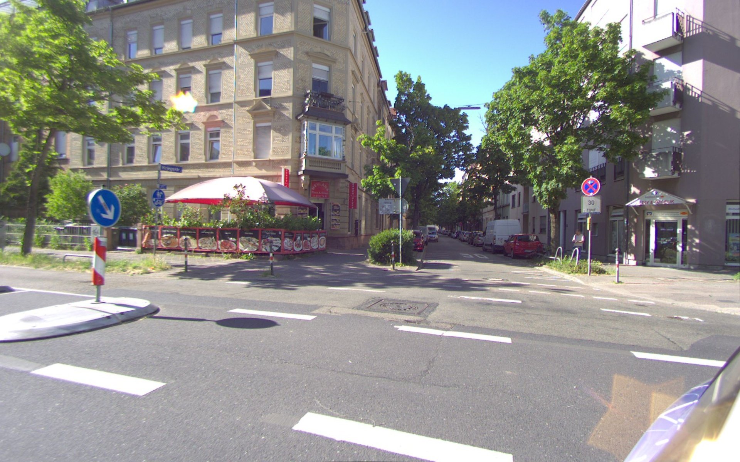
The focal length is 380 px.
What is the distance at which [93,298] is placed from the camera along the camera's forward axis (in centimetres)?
727

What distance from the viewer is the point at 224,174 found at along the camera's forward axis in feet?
77.5

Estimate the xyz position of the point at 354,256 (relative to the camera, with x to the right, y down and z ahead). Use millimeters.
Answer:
(-511, 1381, 17995)

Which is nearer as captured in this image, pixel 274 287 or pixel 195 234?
pixel 274 287

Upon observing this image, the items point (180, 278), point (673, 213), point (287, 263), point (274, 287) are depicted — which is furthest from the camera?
point (673, 213)

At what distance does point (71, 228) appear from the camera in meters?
19.7

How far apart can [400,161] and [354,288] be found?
1297 cm

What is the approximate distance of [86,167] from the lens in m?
27.5

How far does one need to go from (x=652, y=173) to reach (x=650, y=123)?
2615 mm

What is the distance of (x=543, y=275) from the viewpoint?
13.2 metres

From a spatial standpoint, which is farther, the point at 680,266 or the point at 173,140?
the point at 173,140

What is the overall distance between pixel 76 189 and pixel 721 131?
3147 centimetres

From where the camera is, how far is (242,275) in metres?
11.1

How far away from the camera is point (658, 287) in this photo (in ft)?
34.4

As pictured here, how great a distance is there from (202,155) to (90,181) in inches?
255

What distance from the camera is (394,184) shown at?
49.2 ft

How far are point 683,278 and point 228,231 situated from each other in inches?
653

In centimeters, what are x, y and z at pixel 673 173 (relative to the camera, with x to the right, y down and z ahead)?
(1293, -216, 1604)

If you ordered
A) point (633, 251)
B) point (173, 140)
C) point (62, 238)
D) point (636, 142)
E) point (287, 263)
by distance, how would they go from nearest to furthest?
point (287, 263), point (636, 142), point (633, 251), point (62, 238), point (173, 140)

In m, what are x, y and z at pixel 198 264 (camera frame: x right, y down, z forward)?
(-5.95, 1.31, 13.66)

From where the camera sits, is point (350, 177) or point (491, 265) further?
point (350, 177)

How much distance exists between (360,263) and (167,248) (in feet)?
31.9

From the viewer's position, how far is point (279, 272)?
11.4 meters
